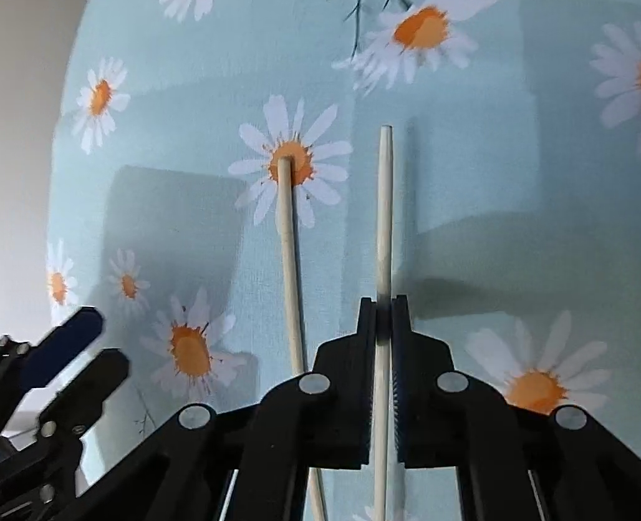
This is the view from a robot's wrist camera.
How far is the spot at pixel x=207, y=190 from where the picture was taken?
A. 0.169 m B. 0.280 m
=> A.
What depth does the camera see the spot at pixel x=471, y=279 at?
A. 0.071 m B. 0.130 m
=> B.
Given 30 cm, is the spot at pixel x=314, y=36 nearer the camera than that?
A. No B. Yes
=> B.
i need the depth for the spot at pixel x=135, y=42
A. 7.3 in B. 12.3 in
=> A.
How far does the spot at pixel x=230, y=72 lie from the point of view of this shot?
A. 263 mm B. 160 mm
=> B.
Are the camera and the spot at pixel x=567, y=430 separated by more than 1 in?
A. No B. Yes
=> B.
